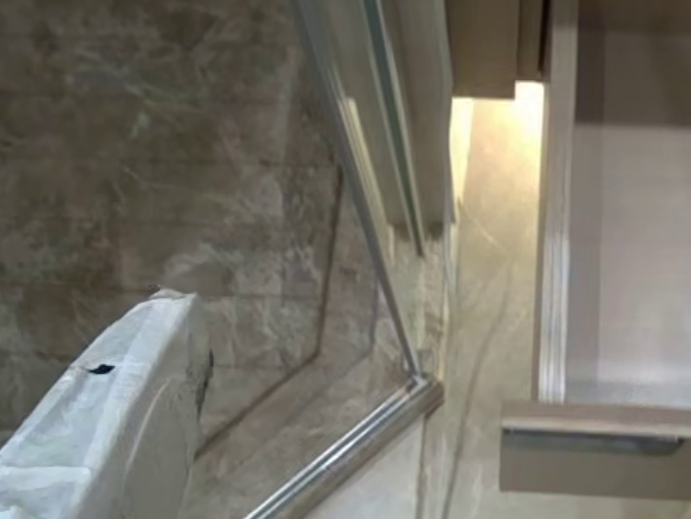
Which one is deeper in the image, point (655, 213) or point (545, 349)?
point (655, 213)
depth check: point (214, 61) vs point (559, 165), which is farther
point (214, 61)
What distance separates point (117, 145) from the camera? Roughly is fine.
0.97 m
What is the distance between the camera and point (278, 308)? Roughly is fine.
0.88 m
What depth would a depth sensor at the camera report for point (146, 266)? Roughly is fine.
0.91 m
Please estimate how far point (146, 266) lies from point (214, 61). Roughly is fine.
0.24 m
